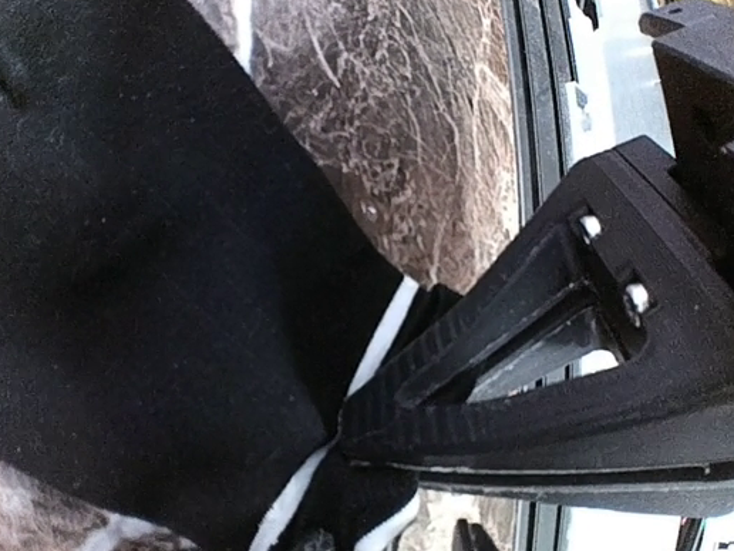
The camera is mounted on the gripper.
Based on the image, should the gripper go right or left to line up with the black sock located at (125,259)? Answer in JSON.
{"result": "left"}
Does a forward move of 2 cm take the gripper's fingertips past the cuff located at (381,336)? Answer in JSON.
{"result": false}
Which direction, right or left, would a robot push the black sock located at (125,259) to get it to the cuff located at (381,336)? Answer in JSON.
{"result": "right"}
In this image, which way should the gripper move vertically to get farther from the cuff located at (381,336)? Answer up or down. Answer in JSON.
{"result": "down"}
If the robot picked up the black sock located at (125,259) and set it down at the cuff located at (381,336), would the object move farther from the camera or closer to the camera? Answer in JSON.
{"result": "farther"}
